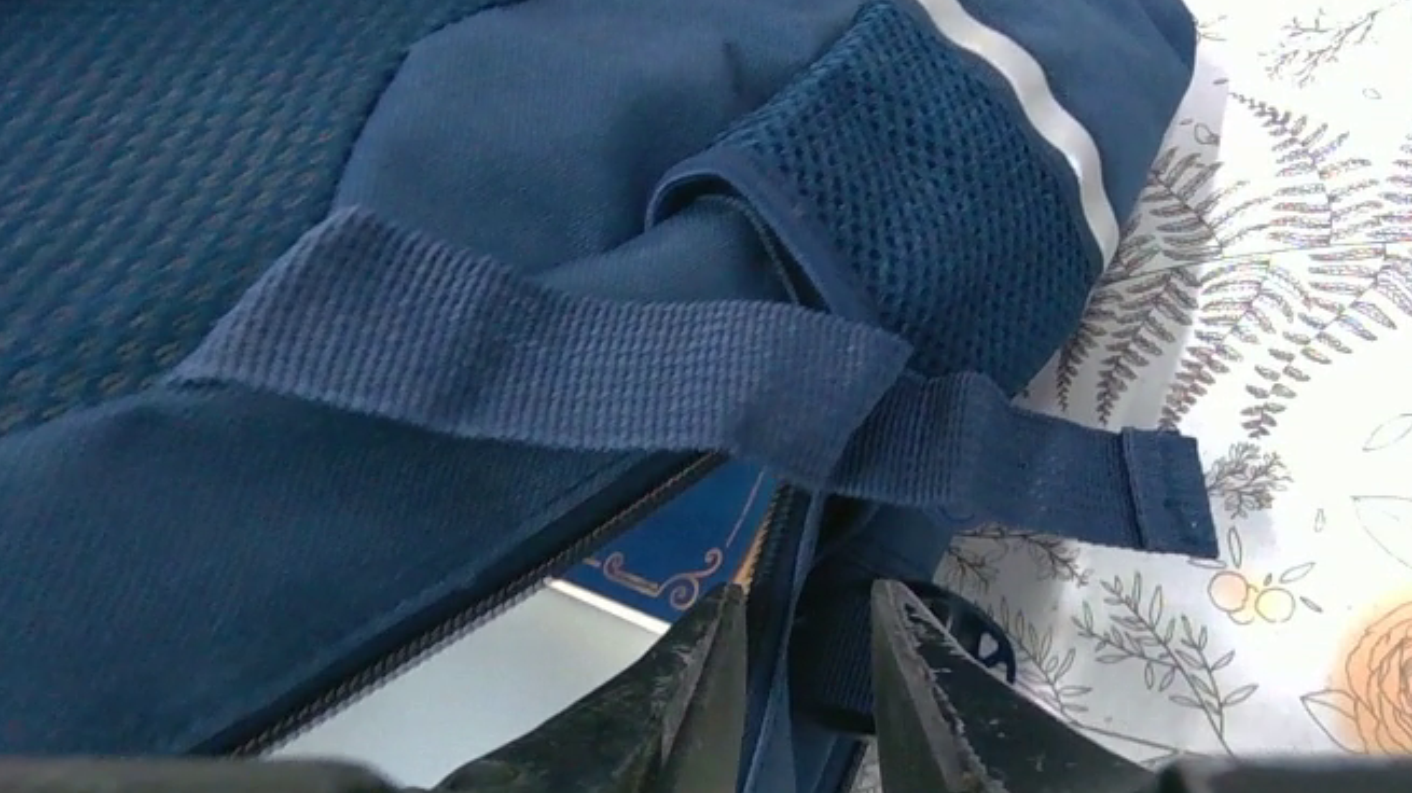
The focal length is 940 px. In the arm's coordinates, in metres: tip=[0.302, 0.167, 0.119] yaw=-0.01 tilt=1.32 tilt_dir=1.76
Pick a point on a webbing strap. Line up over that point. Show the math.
Webbing strap: pixel (600, 360)
Going straight down, the gripper lands at: (805, 603)
Offset right in the image ≈ 0.001 m
Offset up in the image ≈ 0.024 m
Image right, in the arm's axes = (cos(yaw), sin(yaw)) = (cos(-0.01), sin(-0.01)) = (1.000, -0.010)
Image up, in the arm's axes = (-sin(yaw), cos(yaw)) = (0.010, 1.000)
Move = offset right × image right + offset up × image up = 0.001 × (1.000, -0.010) + 0.024 × (0.010, 1.000) = (0.001, 0.024) m
New position = tip + move = (0.302, 0.167) + (0.001, 0.024) = (0.303, 0.191) m
Distance to move = √(0.001² + 0.024²) = 0.024 m
Lined up before the move (within 0.02 m)? 0.024 ≥ 0.02, so no
